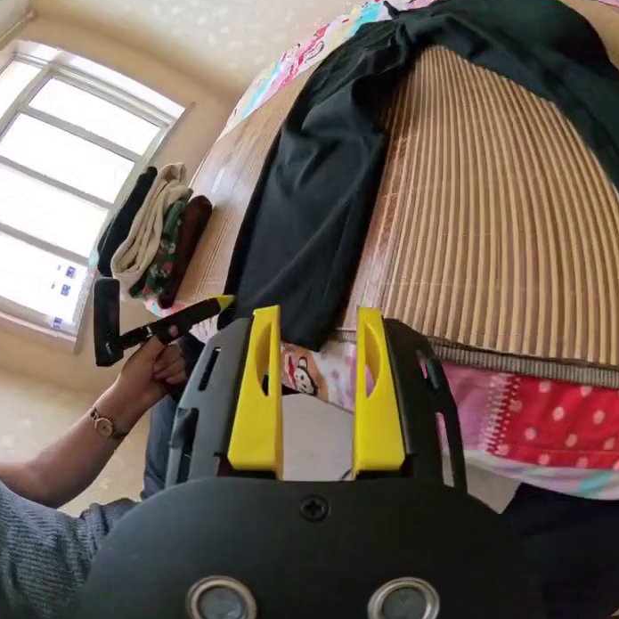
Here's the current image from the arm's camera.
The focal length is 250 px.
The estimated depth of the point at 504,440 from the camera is 105 millimeters.
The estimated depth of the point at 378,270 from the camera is 187 millimeters.
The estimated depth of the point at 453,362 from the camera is 128 millimeters.
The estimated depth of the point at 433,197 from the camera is 170 millimeters.
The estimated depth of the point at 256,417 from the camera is 69 millimeters.
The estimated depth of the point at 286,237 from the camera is 292 millimeters.
